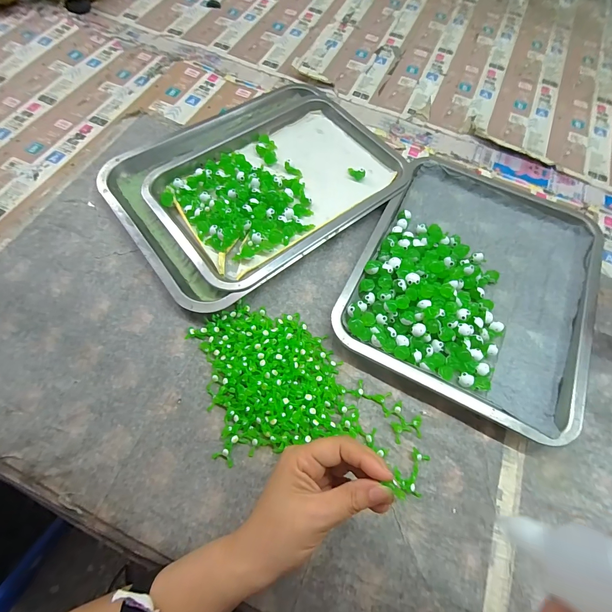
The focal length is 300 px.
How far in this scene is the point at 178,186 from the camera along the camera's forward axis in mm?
389

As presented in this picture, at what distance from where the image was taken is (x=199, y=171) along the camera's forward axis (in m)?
0.389

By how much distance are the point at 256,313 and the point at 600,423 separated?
37.9 centimetres

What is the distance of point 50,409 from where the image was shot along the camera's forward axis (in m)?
0.291

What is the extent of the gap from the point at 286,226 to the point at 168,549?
1.107 ft

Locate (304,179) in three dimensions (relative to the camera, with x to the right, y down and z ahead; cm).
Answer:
(-0.2, -17.4, 41.5)

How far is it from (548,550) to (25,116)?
0.720m

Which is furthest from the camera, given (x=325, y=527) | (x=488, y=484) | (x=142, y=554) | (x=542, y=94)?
(x=542, y=94)

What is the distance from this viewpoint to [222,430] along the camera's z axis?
11.49 inches

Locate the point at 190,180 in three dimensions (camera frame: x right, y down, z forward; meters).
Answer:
(-0.149, -0.163, 0.392)

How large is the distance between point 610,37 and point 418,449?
874 mm

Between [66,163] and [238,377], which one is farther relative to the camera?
[66,163]

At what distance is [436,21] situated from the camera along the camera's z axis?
0.588 metres

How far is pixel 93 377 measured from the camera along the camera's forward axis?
0.302m

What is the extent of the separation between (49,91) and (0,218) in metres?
0.240

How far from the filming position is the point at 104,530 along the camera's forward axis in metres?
0.264

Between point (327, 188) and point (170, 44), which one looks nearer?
point (327, 188)

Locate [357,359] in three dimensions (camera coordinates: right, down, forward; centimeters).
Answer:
(5.6, 5.8, 33.1)

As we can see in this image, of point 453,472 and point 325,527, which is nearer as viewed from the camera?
point 325,527

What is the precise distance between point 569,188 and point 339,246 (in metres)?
0.362

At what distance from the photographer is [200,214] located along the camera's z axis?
37.3cm

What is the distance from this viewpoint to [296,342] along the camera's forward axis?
32.3 centimetres

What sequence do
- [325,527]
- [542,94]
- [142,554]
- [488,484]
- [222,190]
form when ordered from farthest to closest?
1. [542,94]
2. [222,190]
3. [488,484]
4. [142,554]
5. [325,527]
